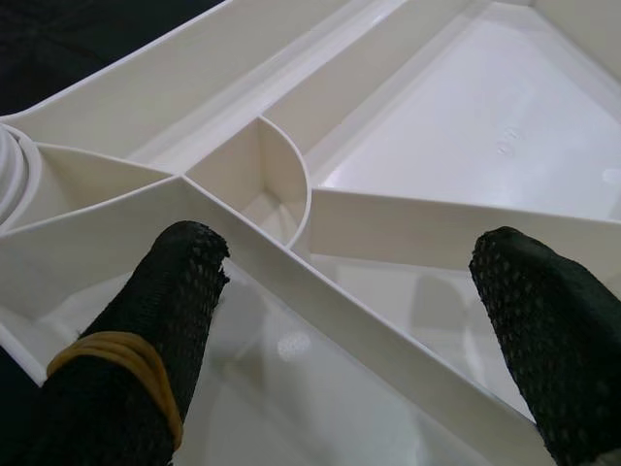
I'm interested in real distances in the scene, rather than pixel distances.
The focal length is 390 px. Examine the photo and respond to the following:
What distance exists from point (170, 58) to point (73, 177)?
6.2 cm

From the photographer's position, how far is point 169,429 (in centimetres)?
6.4

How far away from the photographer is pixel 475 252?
0.099m

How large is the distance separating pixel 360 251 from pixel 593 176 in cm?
12.1

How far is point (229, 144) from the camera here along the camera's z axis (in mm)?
122

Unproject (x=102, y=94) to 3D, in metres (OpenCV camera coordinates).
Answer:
(-0.070, -0.045, 0.130)

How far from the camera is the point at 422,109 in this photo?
193 mm

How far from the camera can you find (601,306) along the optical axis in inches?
2.50

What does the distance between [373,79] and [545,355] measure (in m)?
0.152

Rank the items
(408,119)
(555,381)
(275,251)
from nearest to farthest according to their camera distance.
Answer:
(555,381) < (275,251) < (408,119)

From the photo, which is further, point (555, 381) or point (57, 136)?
point (57, 136)

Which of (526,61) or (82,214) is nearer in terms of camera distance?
(82,214)

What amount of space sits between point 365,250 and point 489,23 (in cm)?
18.6

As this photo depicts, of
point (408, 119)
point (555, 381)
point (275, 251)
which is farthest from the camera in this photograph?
point (408, 119)

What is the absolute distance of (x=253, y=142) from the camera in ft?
0.438

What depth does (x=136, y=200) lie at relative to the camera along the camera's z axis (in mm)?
107

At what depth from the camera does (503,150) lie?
0.181 meters

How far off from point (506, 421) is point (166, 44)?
15.6 centimetres

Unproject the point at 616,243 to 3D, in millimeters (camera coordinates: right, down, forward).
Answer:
(98, 5, 125)

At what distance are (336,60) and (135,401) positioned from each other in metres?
0.142

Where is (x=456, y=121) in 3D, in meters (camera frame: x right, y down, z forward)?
(0.071, -0.052, 0.190)

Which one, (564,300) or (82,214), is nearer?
(564,300)

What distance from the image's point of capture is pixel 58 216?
0.100 metres
